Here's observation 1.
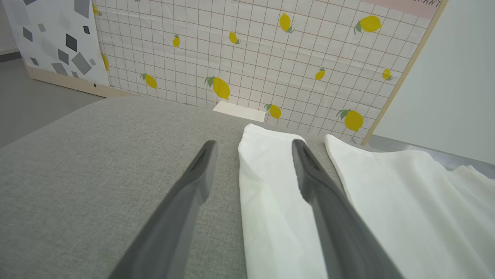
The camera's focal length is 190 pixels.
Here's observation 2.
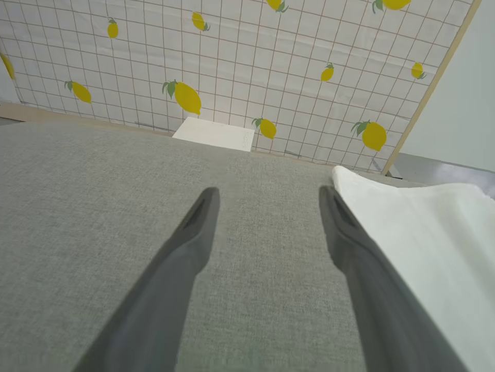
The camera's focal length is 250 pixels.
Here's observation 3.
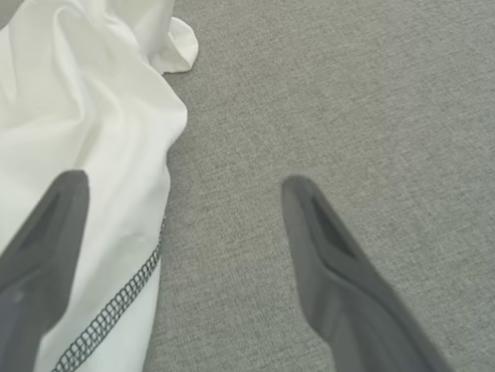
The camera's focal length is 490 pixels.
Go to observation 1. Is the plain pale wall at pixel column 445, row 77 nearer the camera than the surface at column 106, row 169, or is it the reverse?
The surface at column 106, row 169.
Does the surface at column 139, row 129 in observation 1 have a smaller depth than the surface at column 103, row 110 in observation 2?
Yes.
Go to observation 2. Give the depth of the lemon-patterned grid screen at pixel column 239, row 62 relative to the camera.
66.3 cm.
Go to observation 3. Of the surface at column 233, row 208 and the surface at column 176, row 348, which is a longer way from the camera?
The surface at column 233, row 208.
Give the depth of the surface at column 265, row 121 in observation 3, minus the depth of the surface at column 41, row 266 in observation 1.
12.8 cm.
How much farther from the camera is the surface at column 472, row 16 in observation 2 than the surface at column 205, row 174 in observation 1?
44.5 cm.
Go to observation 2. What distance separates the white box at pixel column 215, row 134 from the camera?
73.0 cm.
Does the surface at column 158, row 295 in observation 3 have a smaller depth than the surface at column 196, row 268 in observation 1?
No.
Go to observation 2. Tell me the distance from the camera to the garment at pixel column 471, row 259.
21.0 cm.
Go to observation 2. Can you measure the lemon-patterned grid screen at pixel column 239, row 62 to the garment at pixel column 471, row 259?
63.7 cm.
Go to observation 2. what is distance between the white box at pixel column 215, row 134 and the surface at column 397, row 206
56.3 cm.
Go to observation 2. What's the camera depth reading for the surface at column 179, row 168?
25.2 cm.
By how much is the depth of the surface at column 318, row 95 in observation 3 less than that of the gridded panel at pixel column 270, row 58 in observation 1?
46.2 cm.
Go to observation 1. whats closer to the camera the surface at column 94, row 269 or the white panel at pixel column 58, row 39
The surface at column 94, row 269.
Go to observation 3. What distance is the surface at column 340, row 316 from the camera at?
8.4 cm.
